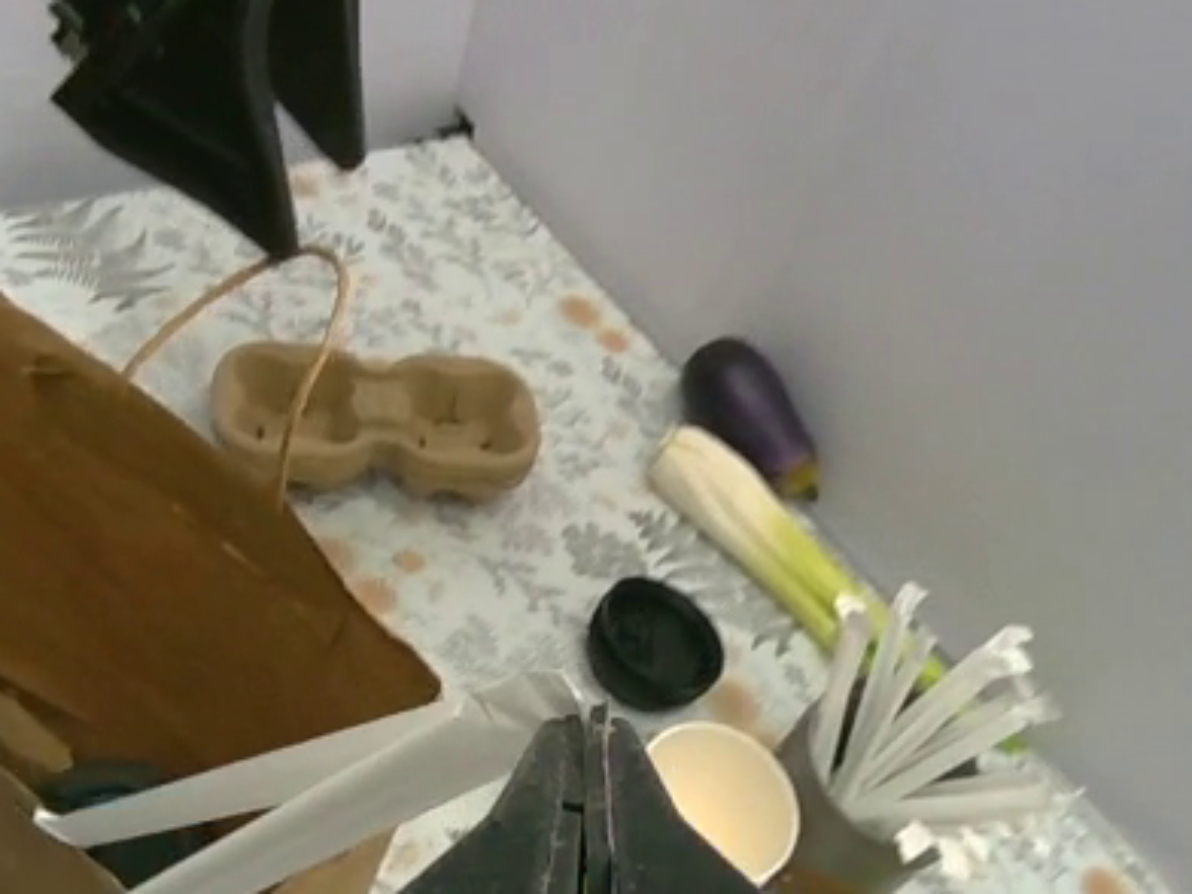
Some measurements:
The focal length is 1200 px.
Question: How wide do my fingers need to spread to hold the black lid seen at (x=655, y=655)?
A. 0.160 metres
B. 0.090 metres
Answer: B

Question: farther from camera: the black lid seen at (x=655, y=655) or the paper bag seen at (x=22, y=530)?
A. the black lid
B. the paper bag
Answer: A

